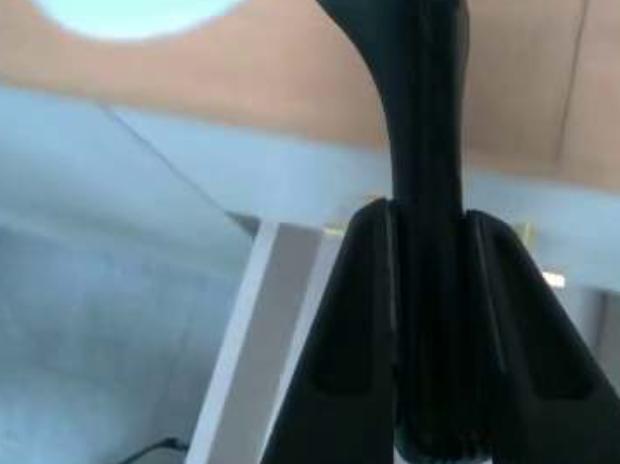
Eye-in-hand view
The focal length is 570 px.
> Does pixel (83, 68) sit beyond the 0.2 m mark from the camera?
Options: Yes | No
Yes
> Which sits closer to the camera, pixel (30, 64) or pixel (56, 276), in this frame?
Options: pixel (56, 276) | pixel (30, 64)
pixel (30, 64)
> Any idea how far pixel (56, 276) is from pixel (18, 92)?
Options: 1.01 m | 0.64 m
1.01 m
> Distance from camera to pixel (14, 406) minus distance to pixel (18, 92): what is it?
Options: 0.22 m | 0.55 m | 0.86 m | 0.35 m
0.86 m
